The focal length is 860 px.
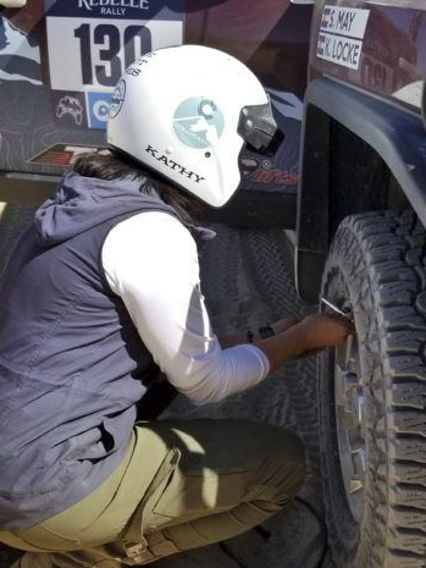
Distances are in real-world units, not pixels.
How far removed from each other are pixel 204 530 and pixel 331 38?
142 cm

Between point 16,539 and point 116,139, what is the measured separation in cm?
105

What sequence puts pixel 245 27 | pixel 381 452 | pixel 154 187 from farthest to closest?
pixel 245 27, pixel 154 187, pixel 381 452

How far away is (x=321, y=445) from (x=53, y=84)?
1.87m

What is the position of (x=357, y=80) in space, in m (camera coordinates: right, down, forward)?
(0.36, -0.51, 2.11)

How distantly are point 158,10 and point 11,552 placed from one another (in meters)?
1.95

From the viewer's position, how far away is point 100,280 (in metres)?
2.15

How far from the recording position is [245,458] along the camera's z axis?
97.0 inches

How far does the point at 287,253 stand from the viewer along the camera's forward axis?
15.7ft

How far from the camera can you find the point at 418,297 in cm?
183

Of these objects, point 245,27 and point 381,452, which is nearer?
point 381,452

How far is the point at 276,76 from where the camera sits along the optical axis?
3.22 m

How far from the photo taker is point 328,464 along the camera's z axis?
2.46 metres

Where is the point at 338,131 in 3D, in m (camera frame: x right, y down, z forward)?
(0.38, -0.46, 2.58)

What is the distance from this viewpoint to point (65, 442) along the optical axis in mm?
2204

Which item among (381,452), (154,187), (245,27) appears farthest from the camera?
(245,27)

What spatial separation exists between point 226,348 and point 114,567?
65 cm

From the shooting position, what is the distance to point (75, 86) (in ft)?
11.4

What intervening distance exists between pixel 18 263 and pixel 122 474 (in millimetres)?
609

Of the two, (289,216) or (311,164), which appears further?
(289,216)

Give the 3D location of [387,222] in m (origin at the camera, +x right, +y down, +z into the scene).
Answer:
(0.42, -0.14, 2.04)

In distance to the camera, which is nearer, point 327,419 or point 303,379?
point 327,419

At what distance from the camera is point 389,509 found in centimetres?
183
